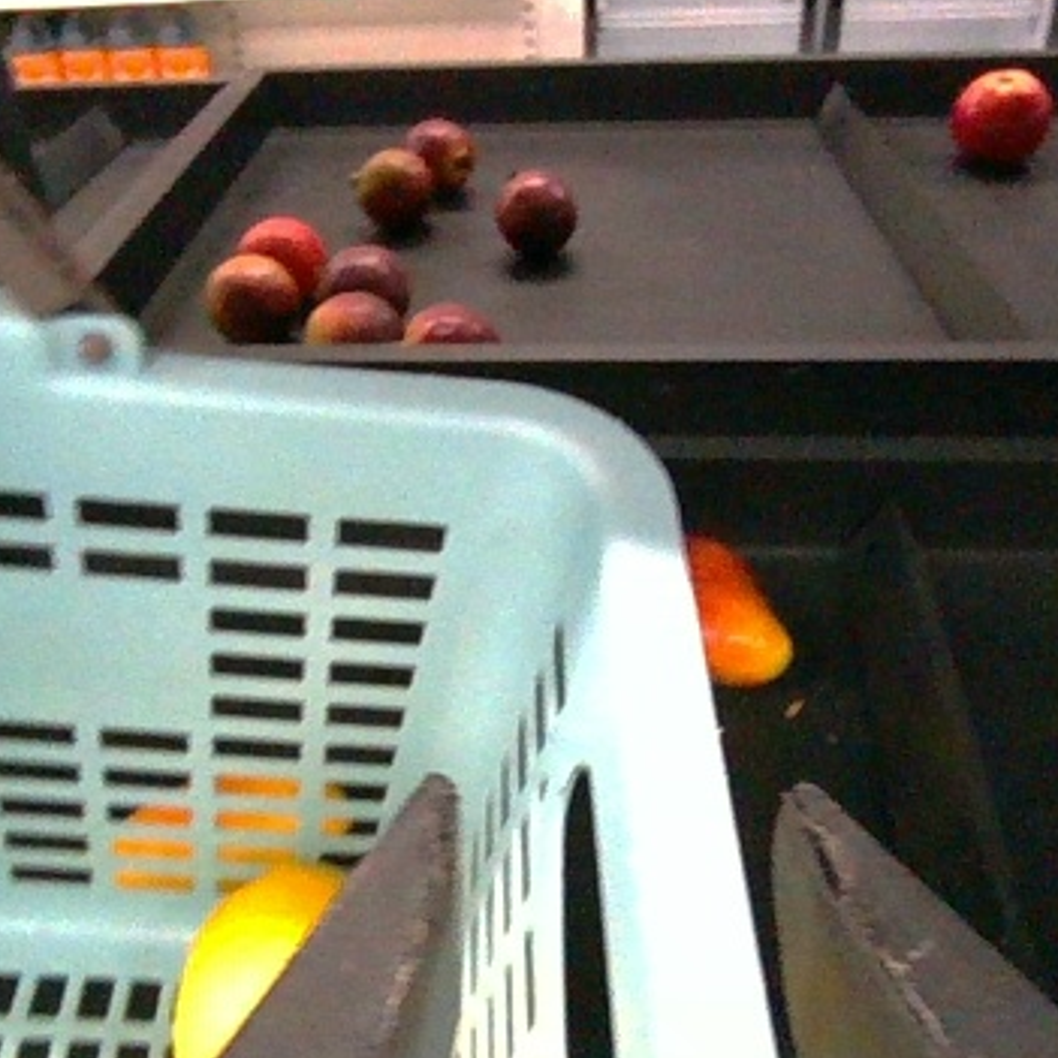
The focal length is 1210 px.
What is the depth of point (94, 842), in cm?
34.2
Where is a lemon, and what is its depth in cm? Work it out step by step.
Position in the image: (260, 923)
Opposite edges: (172, 1047), (303, 863)
Size in the image = √((303 - 172)² + (1047 - 863)²) = 226 px
Real size ≈ 5.7 cm
Distance from the camera = focal length × real size / size in the image = 1210 × 5.7 / 226 = 30.5 cm
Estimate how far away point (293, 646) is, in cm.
29.6
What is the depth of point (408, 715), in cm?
31.2
